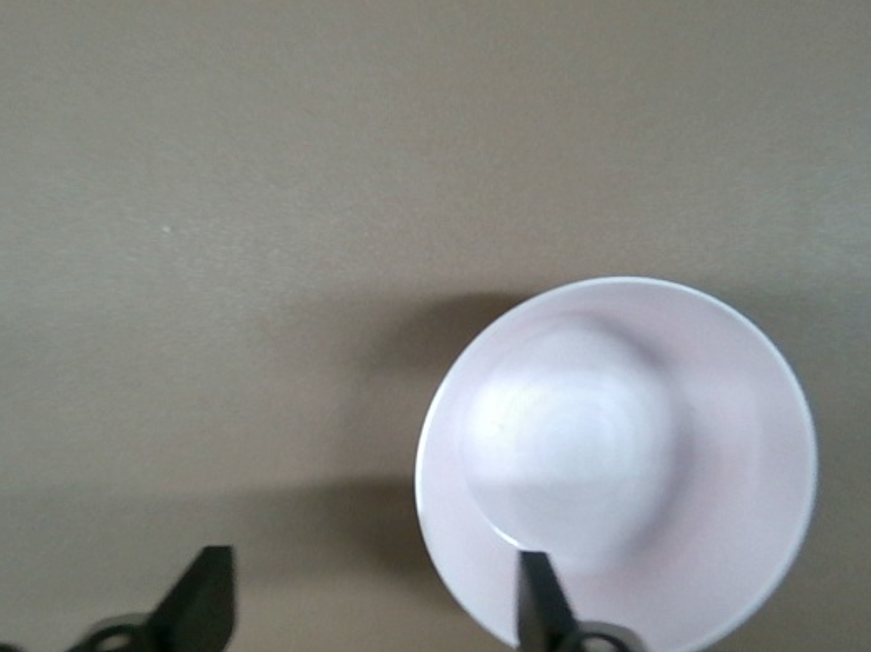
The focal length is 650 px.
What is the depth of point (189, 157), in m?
0.23
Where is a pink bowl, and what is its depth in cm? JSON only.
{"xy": [616, 451], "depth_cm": 23.7}
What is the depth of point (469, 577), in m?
0.21
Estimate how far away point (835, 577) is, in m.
0.25
